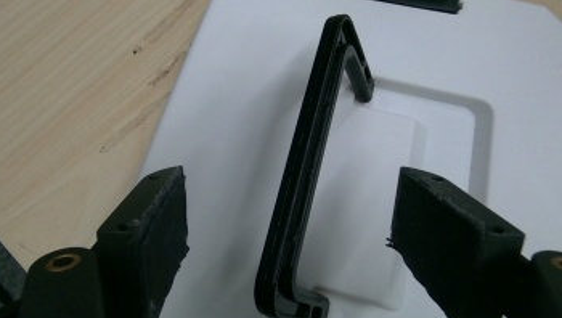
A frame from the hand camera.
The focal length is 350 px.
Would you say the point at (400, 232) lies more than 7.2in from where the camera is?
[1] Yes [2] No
2
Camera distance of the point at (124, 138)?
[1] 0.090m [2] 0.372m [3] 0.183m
3
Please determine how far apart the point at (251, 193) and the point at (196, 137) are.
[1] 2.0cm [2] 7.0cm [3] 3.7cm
3
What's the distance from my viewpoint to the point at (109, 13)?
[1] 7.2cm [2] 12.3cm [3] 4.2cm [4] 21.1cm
4
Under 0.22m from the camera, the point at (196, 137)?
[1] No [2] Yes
2
